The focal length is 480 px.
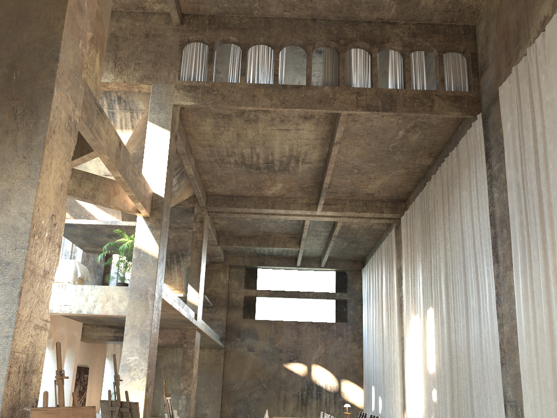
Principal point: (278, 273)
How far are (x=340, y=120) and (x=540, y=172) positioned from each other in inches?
213

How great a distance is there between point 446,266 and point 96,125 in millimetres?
10291

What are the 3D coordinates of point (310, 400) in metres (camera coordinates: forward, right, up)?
(26.89, 1.79, -7.12)

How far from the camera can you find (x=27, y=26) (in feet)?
15.9

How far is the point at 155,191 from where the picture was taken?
11.8m

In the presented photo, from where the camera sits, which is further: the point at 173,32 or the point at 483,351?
the point at 173,32

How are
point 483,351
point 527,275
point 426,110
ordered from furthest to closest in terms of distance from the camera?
point 426,110, point 483,351, point 527,275

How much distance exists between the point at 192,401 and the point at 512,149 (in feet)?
44.7

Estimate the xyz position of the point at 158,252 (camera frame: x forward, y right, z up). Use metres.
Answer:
(11.41, -2.87, 0.50)

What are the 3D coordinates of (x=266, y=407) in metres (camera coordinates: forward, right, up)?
(26.77, -0.69, -7.51)

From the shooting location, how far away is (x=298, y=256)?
85.9 feet

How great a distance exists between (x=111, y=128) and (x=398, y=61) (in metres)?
8.33

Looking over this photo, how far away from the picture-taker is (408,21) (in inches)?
511

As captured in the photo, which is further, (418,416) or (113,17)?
(418,416)

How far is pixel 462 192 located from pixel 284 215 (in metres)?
8.53

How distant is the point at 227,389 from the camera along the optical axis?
27.0m

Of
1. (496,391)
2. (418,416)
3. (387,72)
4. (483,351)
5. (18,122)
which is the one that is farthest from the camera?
(387,72)

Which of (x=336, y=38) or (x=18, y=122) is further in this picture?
(x=336, y=38)

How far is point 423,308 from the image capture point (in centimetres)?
1596

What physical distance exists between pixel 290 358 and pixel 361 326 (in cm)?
455

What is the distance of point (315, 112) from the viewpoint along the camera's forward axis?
13481 millimetres

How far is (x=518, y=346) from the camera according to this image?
10.1 m

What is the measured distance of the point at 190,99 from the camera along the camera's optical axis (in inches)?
487
